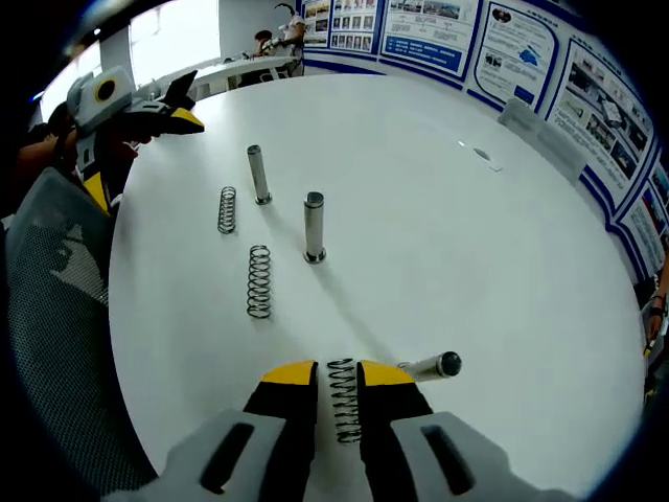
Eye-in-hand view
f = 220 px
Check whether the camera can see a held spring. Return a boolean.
true
